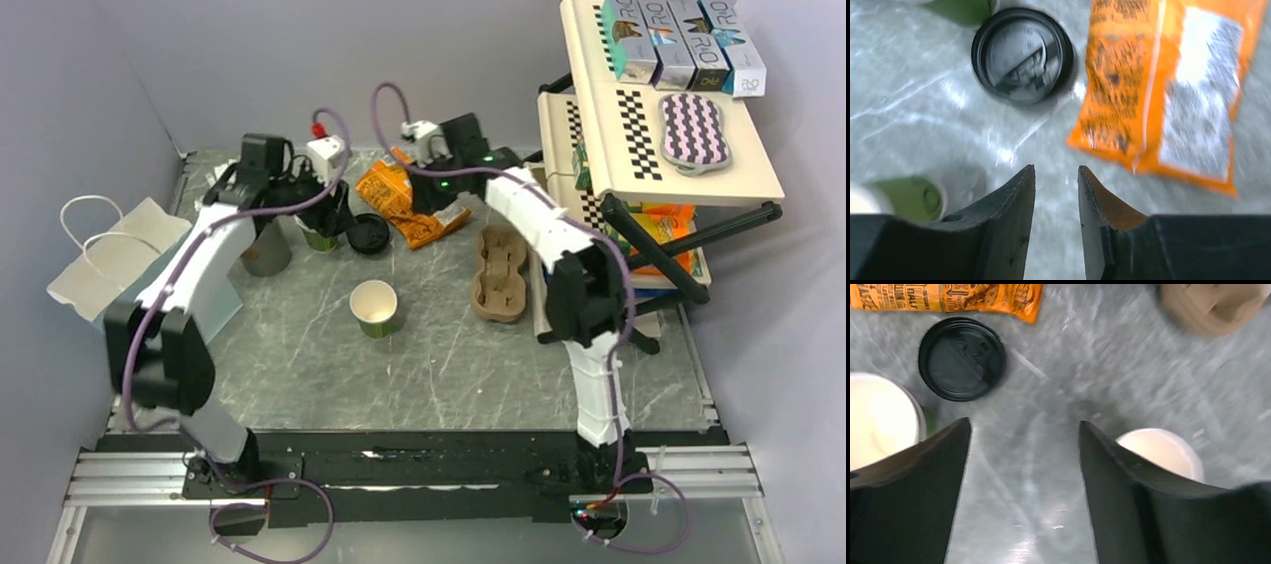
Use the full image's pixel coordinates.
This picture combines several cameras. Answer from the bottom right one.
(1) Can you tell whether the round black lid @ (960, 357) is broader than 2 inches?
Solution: yes
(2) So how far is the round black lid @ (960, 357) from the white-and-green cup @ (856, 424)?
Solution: 5.3 inches
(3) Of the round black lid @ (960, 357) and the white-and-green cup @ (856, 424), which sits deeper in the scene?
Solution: the round black lid
